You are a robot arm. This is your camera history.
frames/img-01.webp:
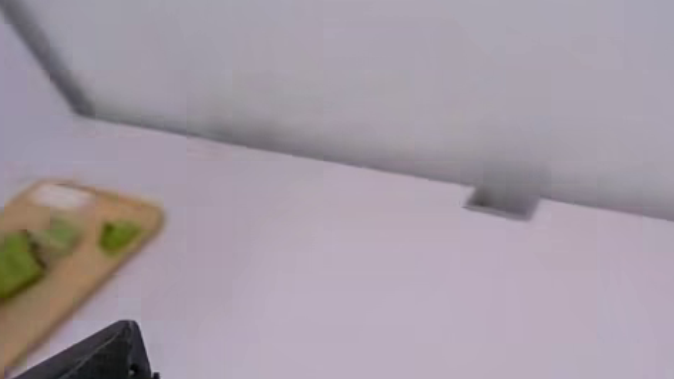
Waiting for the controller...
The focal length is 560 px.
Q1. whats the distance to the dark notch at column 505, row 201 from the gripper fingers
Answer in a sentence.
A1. Distance from the claw tips to the dark notch at column 505, row 201 is estimated at 17.5 in.

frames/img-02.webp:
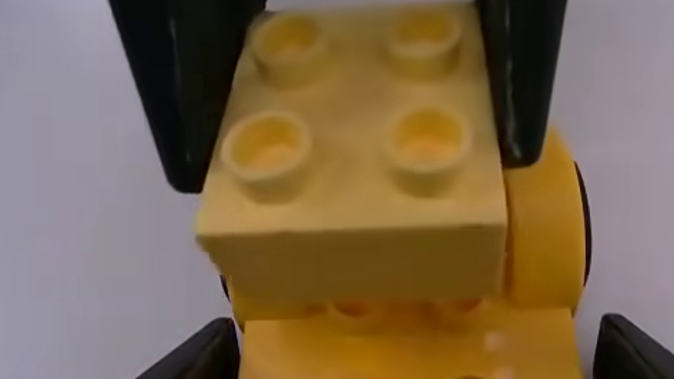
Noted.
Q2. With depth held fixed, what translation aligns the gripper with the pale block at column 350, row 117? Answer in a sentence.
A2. The horizontal and vertical correction to target the pale block at column 350, row 117 is 0.3 in to the left and 1.8 in up.

